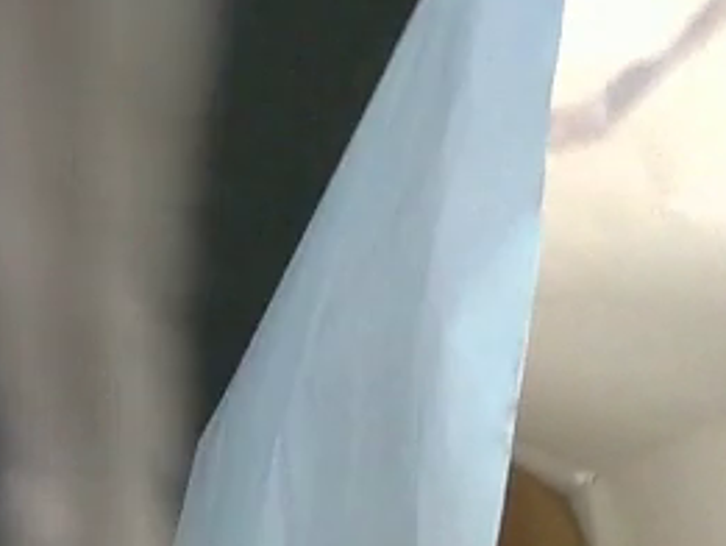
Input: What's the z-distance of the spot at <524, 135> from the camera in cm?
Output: 10.6
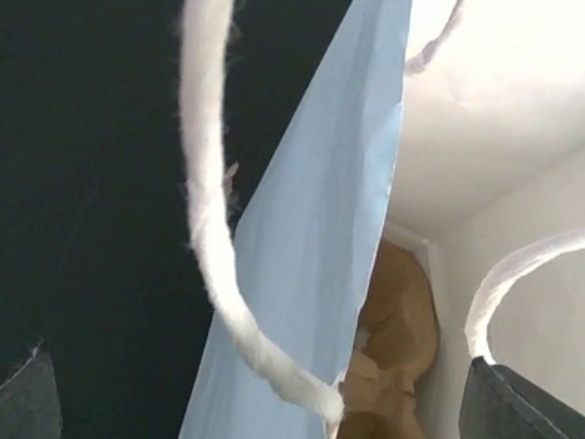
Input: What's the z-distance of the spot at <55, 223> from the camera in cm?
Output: 36.1
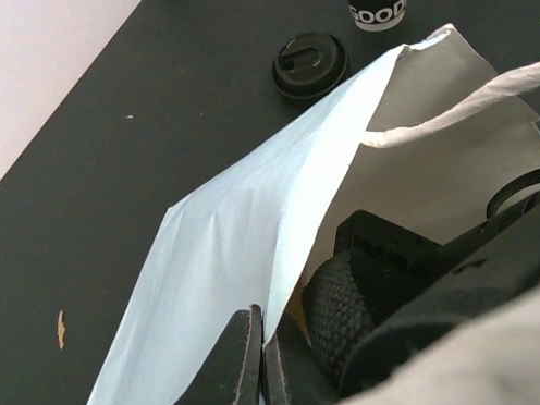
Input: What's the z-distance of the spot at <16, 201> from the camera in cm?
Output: 54.9
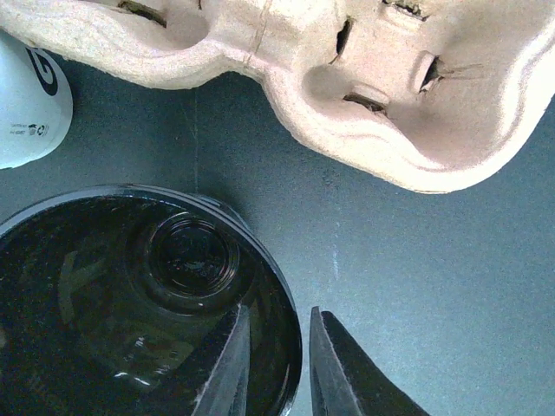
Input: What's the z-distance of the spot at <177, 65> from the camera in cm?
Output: 11.2
